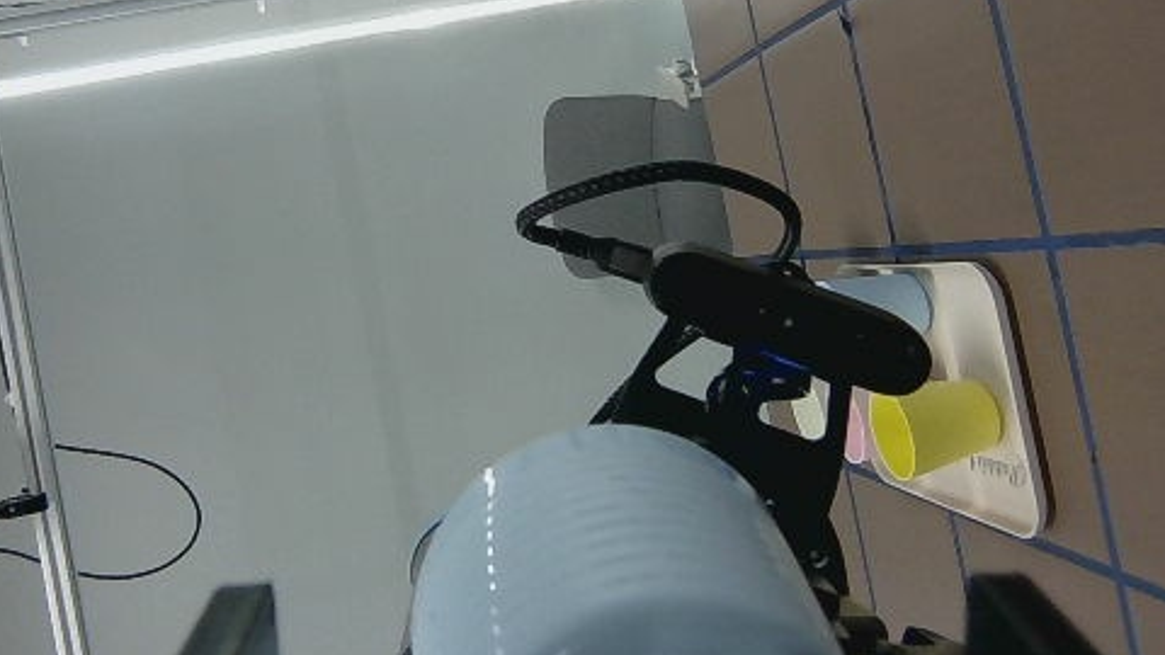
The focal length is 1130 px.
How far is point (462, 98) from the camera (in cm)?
227.7
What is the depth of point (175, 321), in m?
2.23
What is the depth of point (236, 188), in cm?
223.9
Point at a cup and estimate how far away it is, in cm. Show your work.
Position in the image: (945, 423)
Edge pixels: (876, 440), (1001, 412)
Size in pixels = sqrt((1001 - 876)^2 + (440 - 412)^2) = 128 px
Actual size: about 10.5 cm
Depth = focal length * actual size / size in pixels = 1130 * 10.5 / 128 = 92.7 cm
